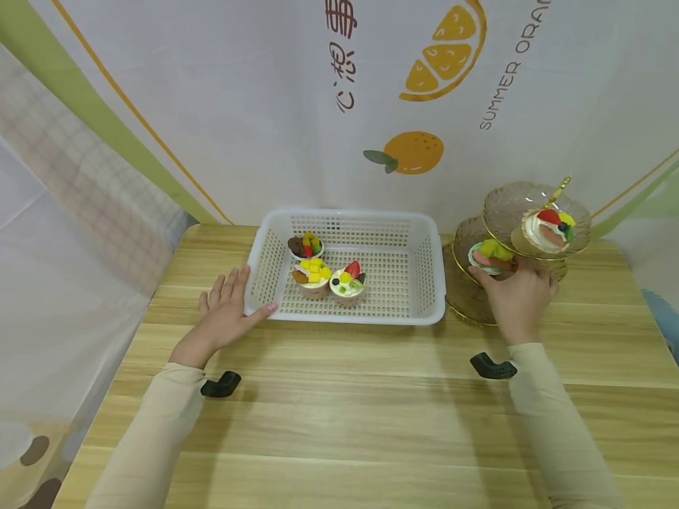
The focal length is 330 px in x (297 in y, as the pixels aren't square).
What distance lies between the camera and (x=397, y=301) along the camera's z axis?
2.177 feet

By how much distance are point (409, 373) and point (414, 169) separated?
39.8 cm

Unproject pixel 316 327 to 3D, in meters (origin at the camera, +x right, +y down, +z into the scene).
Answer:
(-0.043, 0.158, 0.652)

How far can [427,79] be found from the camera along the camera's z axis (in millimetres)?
405

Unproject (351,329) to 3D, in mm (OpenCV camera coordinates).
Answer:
(24, 162, 648)

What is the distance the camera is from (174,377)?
43.5 cm

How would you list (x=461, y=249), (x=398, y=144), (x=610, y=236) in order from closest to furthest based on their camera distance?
1. (x=398, y=144)
2. (x=461, y=249)
3. (x=610, y=236)

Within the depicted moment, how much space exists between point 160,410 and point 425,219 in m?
0.540

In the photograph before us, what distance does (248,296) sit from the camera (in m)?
0.582

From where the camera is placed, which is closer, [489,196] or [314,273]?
[489,196]

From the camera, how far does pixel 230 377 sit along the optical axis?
0.491 meters

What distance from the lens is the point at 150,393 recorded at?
431 mm

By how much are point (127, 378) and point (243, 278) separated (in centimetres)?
27.9

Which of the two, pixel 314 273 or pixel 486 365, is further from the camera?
pixel 314 273

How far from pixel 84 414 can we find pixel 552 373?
698mm

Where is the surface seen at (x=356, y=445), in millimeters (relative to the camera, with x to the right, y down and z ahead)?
(28, 334, 521)

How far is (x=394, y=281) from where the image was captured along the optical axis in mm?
693

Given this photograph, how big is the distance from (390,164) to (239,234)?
0.413 m

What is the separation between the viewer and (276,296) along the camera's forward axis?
0.668 metres

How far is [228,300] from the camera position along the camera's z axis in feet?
1.815

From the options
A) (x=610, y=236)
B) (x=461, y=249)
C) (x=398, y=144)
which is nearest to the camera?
(x=398, y=144)

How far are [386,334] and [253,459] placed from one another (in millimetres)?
307
